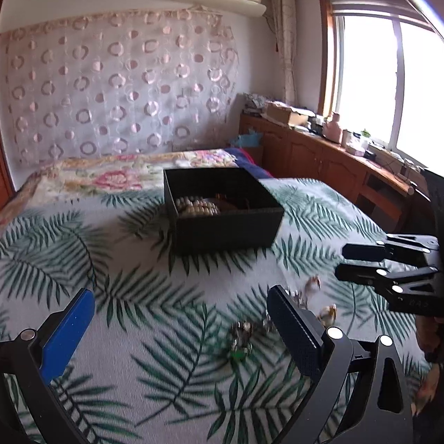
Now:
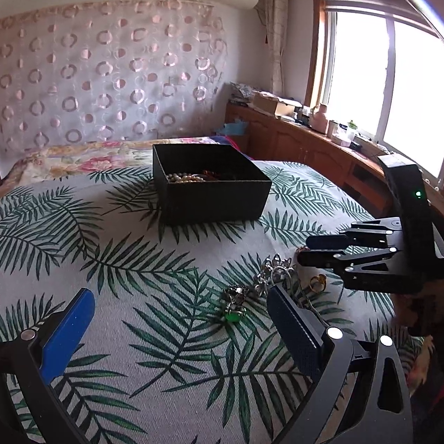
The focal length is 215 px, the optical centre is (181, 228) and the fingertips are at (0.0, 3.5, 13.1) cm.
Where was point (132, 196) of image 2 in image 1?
[143, 223]
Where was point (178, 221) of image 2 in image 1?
[189, 251]
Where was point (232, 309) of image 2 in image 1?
[239, 345]
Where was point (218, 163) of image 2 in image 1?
[230, 187]
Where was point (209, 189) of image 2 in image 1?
[220, 221]
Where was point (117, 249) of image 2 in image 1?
[127, 280]
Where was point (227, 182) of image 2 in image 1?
[239, 213]
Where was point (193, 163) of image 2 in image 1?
[205, 186]
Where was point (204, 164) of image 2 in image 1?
[216, 187]
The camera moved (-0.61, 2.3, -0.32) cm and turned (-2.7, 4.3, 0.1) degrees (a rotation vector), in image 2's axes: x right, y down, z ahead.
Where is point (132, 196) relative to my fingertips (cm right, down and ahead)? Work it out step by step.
In image 1: (143, 223)
Lens distortion: small
Corrected for the turn = (143, 223) rotated by (2.7, -4.3, -0.1) degrees = (126, 213)
Shift in y = 213 - 196 = 17 px
Pixels from centre = 213 - 228 = -15 px
Depth = (focal length · move down - pixels from centre · move ahead) / shift = (215 · 2.3 - (-15) · (-0.32)) / 17 = (494.5 - 4.8) / 17 = 489.7 / 17 = 28.8 cm
Right of the camera = (x - centre x) · depth / focal length = (132 - 181) · 28.8 / 215 = -6.6 cm
Down from the camera = (y - centre y) · depth / focal length = (196 - 228) · 28.8 / 215 = -4.3 cm
From the fingertips = (right, down, depth) - fingertips = (-6.6, -4.3, 28.8) - (0.0, 3.5, 13.1) = (-6.6, -7.8, 15.7) cm
Between the fingers? no
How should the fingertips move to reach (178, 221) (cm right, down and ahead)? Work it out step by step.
In image 1: (189, 251)
Lens distortion: small
Corrected for the turn = (189, 251) rotated by (2.7, -4.3, -0.1) degrees = (173, 241)
Shift in y = 241 - 221 = 20 px
Pixels from centre = 241 - 228 = 13 px
Depth = (focal length · move down - pixels from centre · move ahead) / shift = (215 · 2.3 - 13 · (-0.32)) / 20 = (494.5 - (-4.16)) / 20 = 498.66 / 20 = 24.9 cm
Right of the camera = (x - centre x) · depth / focal length = (178 - 181) · 24.9 / 215 = -0.3 cm
Down from the camera = (y - centre y) · depth / focal length = (221 - 228) · 24.9 / 215 = -0.8 cm
From the fingertips = (right, down, depth) - fingertips = (-0.3, -0.8, 24.9) - (0.0, 3.5, 13.1) = (-0.3, -4.3, 11.8) cm
Between the fingers? no
